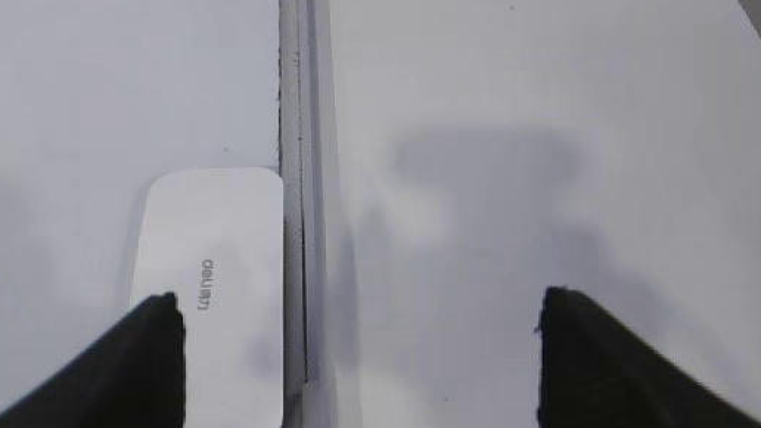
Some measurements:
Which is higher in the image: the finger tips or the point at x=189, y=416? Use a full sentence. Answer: The finger tips are higher in the image.
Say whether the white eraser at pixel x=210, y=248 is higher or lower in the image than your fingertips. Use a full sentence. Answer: The white eraser at pixel x=210, y=248 is higher in the image.
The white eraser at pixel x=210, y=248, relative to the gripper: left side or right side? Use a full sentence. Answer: Relative to my fingers, the white eraser at pixel x=210, y=248 is on my left.
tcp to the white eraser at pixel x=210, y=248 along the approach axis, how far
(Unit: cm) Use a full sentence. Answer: Counting only the direction the gripper points, the white eraser at pixel x=210, y=248 is ahead of the jaw tips by 16.4 cm.
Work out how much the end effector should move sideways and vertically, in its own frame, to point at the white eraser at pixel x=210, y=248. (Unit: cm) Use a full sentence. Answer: Aligning the claw with the white eraser at pixel x=210, y=248 in the gripper frame takes 5.9 cm left and 7.5 cm down.
